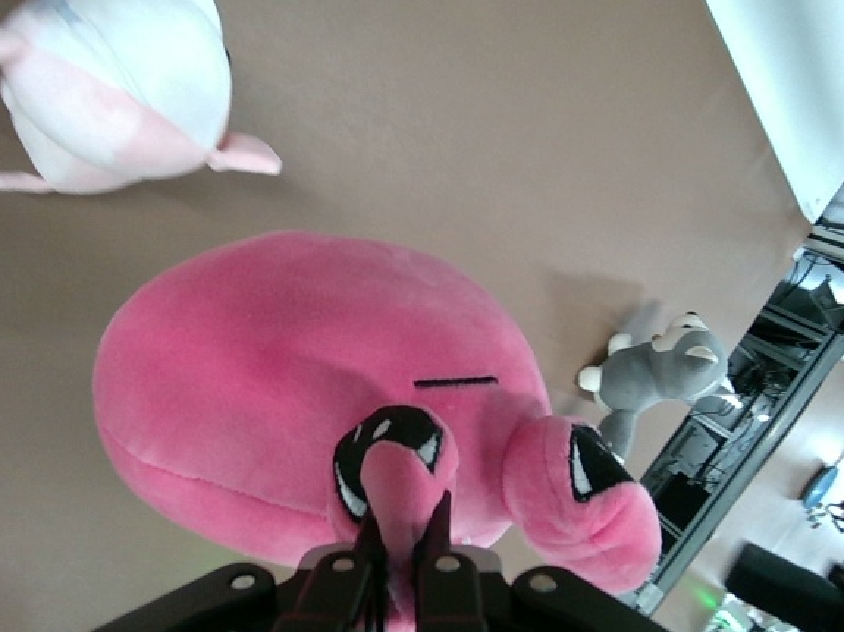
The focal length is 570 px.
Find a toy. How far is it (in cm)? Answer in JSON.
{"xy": [683, 365], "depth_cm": 79.3}
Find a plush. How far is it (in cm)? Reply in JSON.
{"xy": [298, 381], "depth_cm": 18.3}
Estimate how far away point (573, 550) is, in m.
0.170
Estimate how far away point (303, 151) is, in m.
0.488
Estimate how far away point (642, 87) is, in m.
0.682
